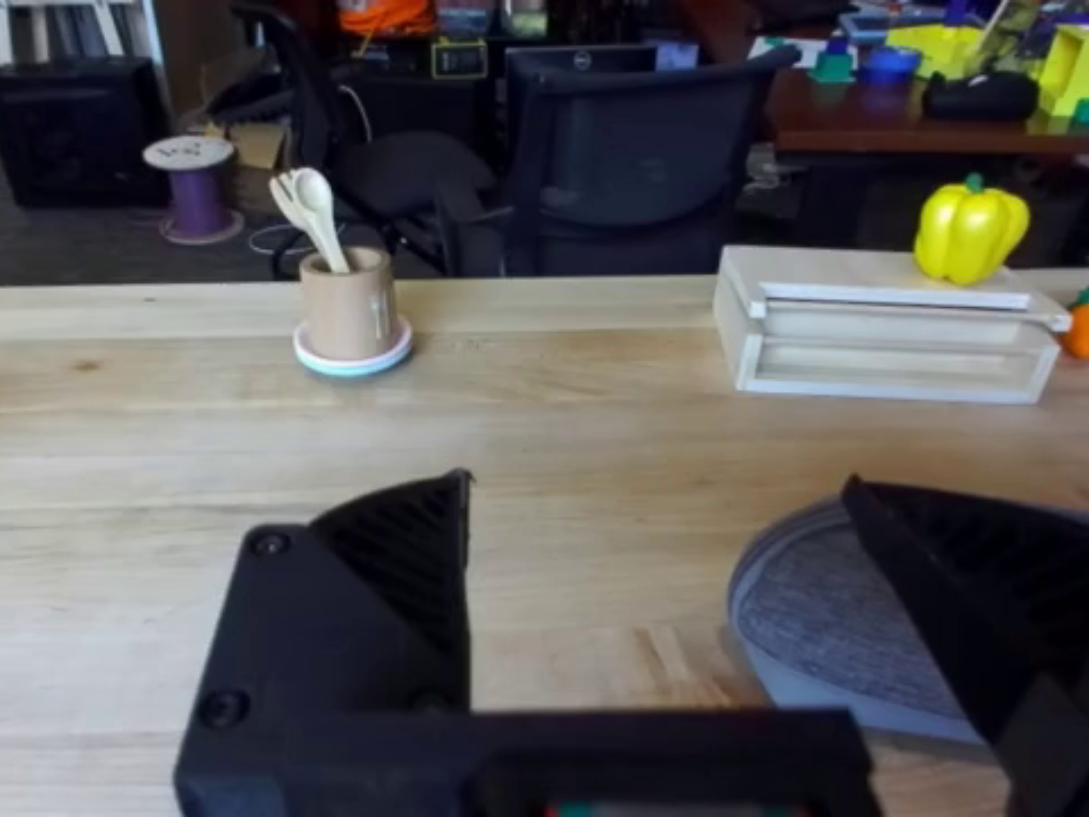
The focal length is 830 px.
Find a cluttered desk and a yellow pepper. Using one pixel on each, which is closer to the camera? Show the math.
Cluttered desk: pixel (940, 103), depth ~ 132.8 cm
Yellow pepper: pixel (967, 228), depth ~ 50.6 cm
Comparison: 50.6 < 132.8
Closer: yellow pepper
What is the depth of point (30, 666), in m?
0.348
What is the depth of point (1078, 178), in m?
2.465
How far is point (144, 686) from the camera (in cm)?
34.1
